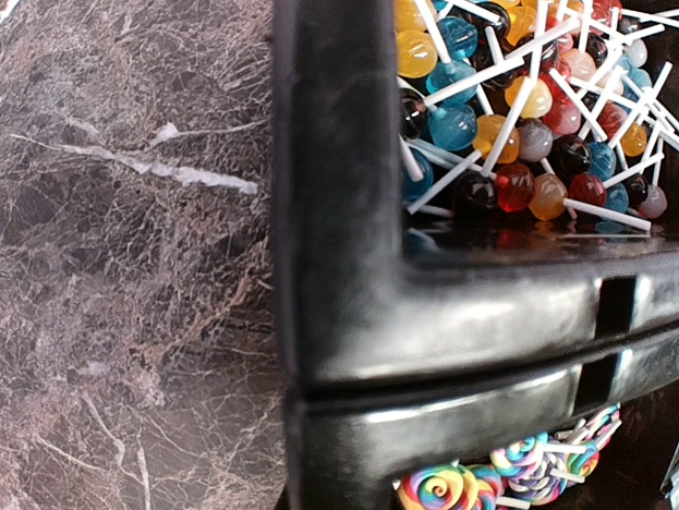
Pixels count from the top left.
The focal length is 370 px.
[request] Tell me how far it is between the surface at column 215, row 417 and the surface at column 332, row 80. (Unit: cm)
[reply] Roughly 13.9 centimetres.
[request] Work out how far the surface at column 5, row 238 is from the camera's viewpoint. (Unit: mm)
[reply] It's roughly 115 millimetres from the lens.
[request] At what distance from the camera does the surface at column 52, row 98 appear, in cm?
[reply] Approximately 11.4 centimetres.
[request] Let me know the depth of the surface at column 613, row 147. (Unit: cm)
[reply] The surface at column 613, row 147 sits about 10.9 centimetres away.
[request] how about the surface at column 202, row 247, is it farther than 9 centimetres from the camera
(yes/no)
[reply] Yes.
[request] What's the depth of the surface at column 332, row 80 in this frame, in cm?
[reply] 3.8 centimetres, roughly.
